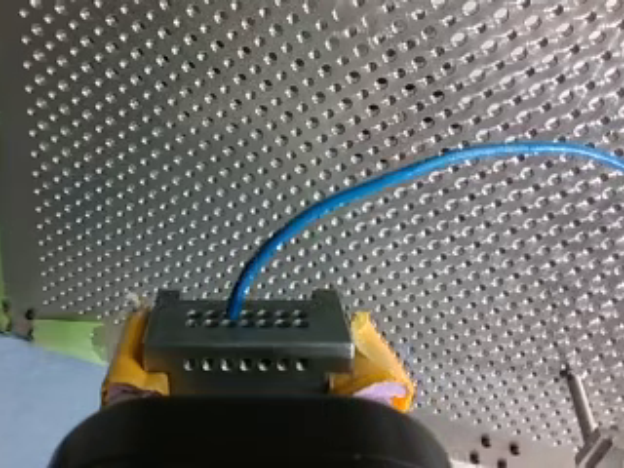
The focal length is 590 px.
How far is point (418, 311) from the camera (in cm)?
52.8
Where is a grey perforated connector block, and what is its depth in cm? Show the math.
Location: (272, 351)
Edges: (145, 342), (351, 342)
Span in the image = 351 - 145 = 206 px
Actual span: about 4.0 cm
Depth = focal length * actual span / span in the image = 590 * 4.0 / 206 = 11.5 cm
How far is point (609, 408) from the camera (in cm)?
54.3
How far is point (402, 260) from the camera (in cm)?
50.0
